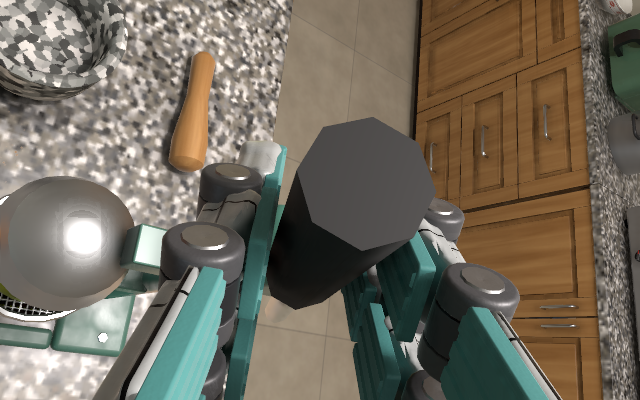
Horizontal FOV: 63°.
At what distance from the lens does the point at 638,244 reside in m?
1.549

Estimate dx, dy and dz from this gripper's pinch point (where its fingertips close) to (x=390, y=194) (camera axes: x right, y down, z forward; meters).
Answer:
(0.014, -0.016, -0.054)

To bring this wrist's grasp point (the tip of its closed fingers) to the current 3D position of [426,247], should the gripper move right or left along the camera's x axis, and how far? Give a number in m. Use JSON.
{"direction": "right", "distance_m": 0.024}

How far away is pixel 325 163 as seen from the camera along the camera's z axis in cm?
9.4

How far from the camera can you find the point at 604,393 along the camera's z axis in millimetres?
1392

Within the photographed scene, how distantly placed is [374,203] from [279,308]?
0.165 m

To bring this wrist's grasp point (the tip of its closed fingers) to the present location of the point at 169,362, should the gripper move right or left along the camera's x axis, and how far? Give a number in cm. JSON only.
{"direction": "left", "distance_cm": 1.8}

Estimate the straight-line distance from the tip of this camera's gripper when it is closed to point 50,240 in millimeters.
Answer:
245

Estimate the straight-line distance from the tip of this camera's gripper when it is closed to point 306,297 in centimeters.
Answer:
1.5

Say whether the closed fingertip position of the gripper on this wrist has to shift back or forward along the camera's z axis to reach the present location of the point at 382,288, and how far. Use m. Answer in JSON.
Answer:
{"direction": "back", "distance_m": 0.024}

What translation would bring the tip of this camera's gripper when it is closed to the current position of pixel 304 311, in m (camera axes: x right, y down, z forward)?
(-0.053, 0.376, 1.681)

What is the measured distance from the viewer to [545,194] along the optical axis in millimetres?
1717

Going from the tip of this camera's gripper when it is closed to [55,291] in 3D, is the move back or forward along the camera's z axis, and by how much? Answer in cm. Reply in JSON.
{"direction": "forward", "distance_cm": 18.5}

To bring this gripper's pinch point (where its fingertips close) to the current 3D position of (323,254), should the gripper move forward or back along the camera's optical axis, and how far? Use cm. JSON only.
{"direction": "back", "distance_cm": 4.4}

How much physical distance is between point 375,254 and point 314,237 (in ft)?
0.041

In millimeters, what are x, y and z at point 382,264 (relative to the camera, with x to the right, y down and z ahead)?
(15, 16, 129)

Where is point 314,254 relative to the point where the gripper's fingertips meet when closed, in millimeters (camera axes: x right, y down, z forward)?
(0, -4, -40)

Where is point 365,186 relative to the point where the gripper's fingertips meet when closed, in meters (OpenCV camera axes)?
(0.009, -0.018, -0.054)

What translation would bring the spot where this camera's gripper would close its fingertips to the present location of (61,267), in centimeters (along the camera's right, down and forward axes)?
(-16.3, 2.8, 18.2)
